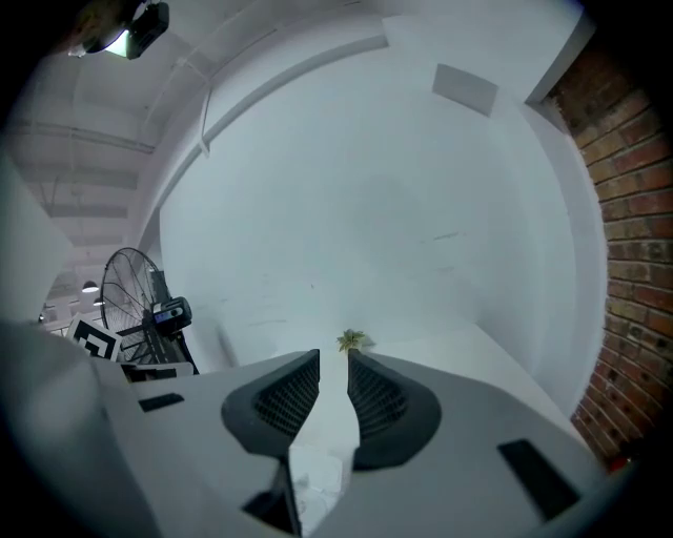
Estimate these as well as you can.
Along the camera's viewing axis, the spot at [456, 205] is 38.7 cm out.
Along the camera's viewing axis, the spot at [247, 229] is 63.6 cm out.
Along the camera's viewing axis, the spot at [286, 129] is 53.3 cm out.
